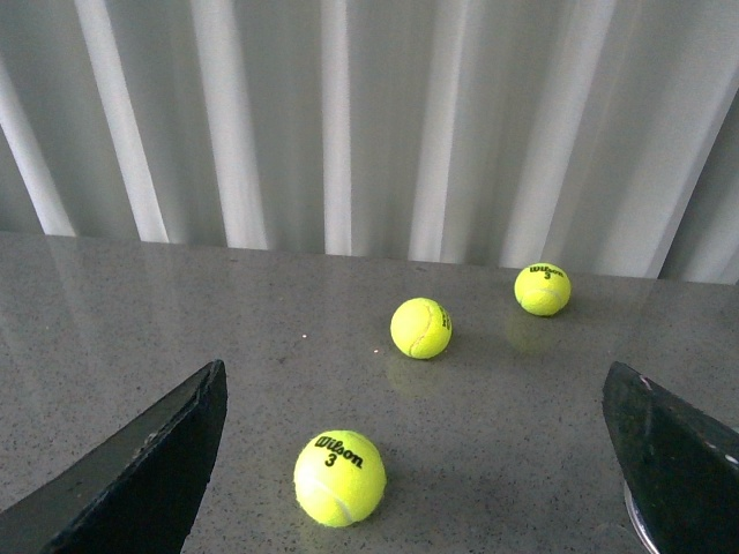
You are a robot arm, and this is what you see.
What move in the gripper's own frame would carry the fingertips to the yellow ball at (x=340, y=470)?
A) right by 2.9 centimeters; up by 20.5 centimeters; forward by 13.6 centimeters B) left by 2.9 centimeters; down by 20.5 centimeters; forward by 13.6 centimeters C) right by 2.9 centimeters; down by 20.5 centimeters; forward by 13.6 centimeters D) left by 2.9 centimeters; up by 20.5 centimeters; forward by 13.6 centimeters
B
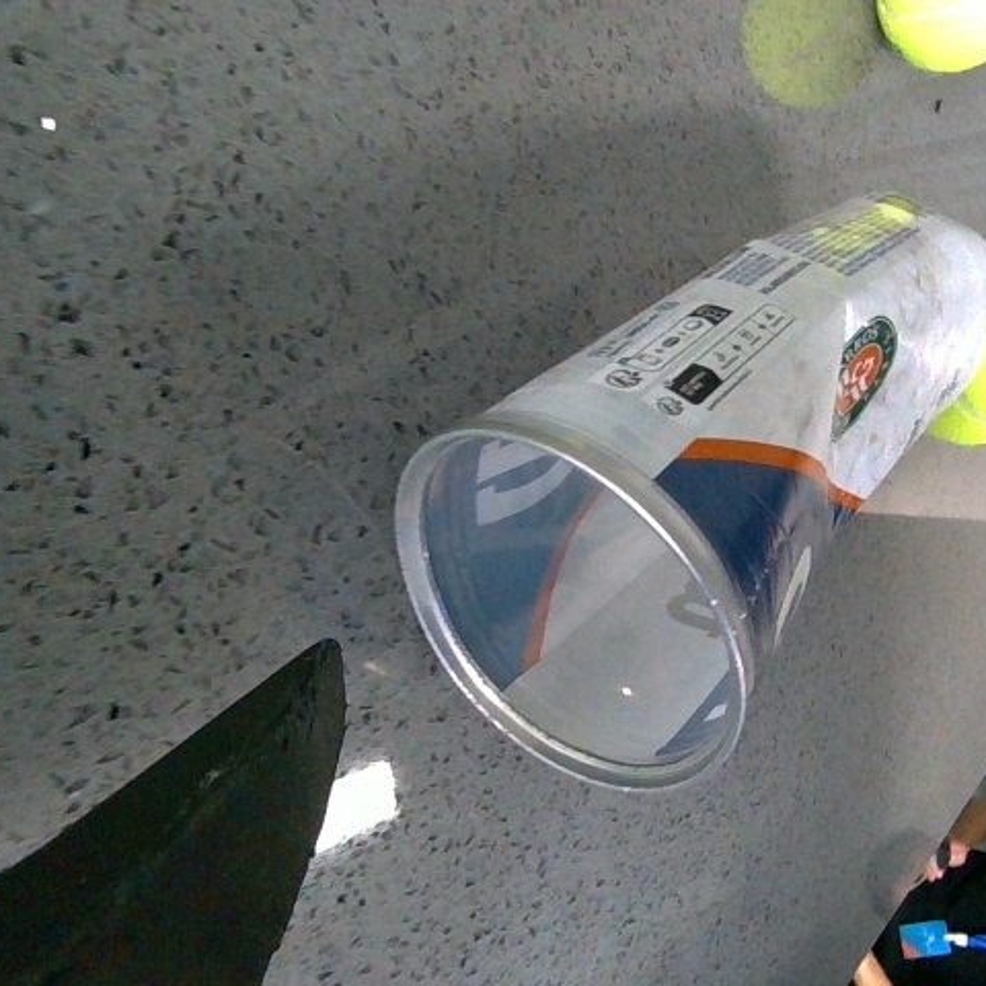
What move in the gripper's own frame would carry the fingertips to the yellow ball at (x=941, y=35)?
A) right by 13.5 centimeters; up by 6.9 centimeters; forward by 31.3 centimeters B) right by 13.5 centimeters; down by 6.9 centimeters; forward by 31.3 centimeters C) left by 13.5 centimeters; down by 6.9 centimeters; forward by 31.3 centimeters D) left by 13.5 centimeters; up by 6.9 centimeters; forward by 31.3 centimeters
A
